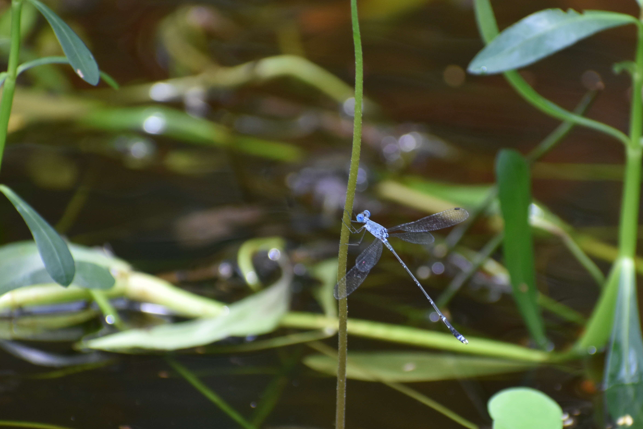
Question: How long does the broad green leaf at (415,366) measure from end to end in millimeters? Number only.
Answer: 62

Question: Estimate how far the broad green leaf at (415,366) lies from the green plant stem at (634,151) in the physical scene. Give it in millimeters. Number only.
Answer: 81

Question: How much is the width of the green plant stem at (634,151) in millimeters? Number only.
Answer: 4

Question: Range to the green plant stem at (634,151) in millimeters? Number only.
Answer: 250

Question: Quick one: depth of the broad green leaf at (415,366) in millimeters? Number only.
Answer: 257

